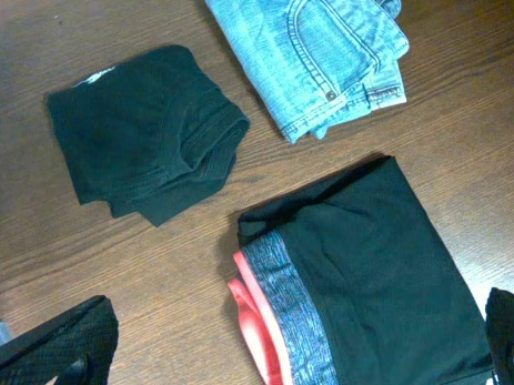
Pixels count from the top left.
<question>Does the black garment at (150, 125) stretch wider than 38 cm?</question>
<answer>no</answer>
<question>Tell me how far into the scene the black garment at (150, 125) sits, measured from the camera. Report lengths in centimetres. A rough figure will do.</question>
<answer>34 cm</answer>
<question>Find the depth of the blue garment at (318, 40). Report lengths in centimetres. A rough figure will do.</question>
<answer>35 cm</answer>
